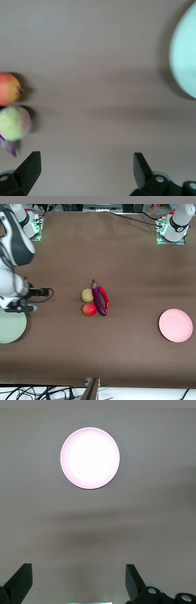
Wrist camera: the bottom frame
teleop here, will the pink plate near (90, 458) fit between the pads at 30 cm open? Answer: yes
